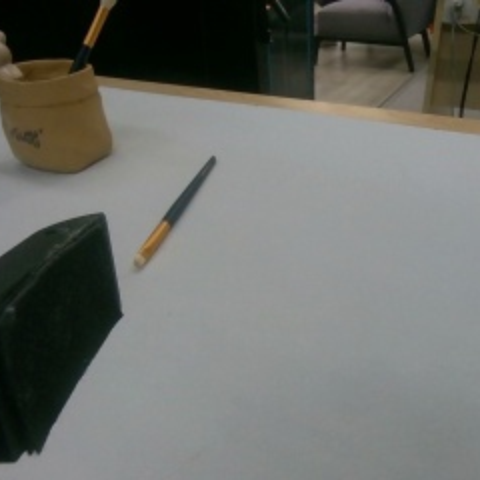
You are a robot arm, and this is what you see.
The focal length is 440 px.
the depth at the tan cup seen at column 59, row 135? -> ~347 mm
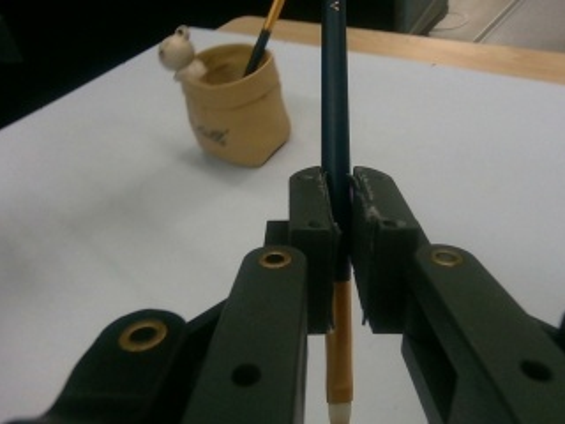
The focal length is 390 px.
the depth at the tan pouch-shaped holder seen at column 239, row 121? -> ~289 mm
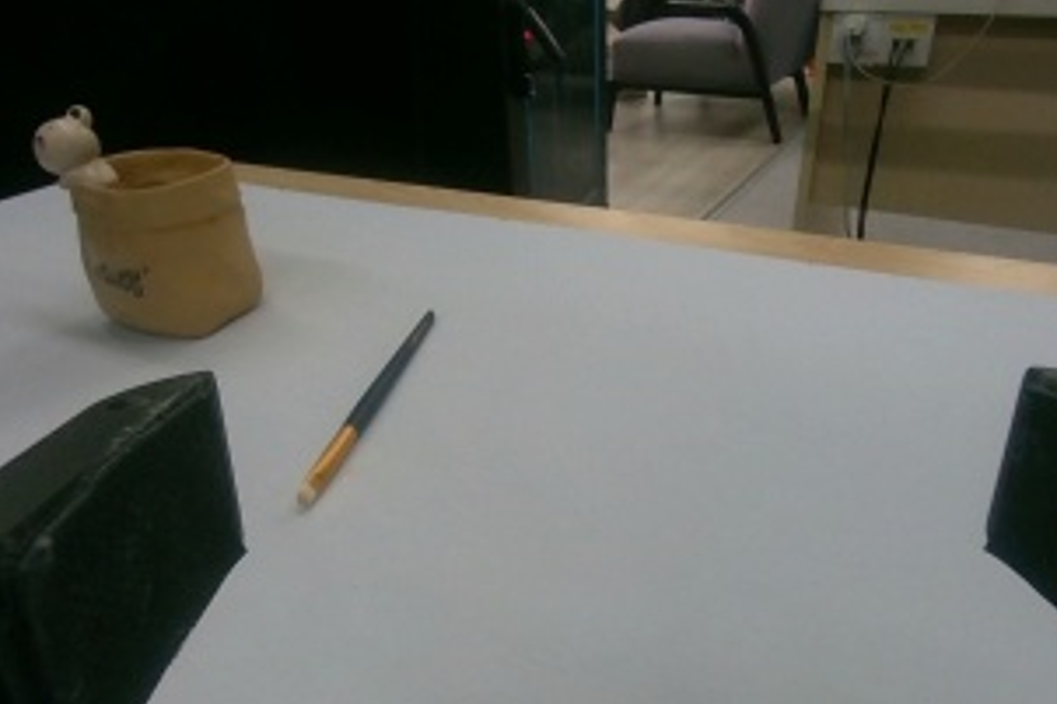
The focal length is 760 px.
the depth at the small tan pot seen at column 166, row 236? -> ~355 mm
